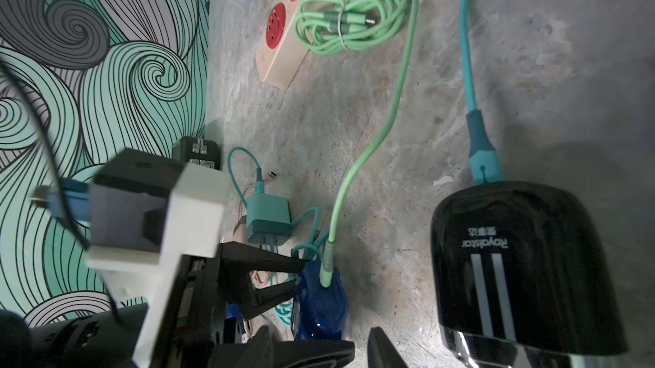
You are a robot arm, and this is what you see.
* **fingertips to the teal plug:** 10.0 cm.
* **the black shaver at 524,268 lateral offset:** 7.4 cm to the right.
* **claw tip to the blue shaver at 319,306 distance:** 5.0 cm.
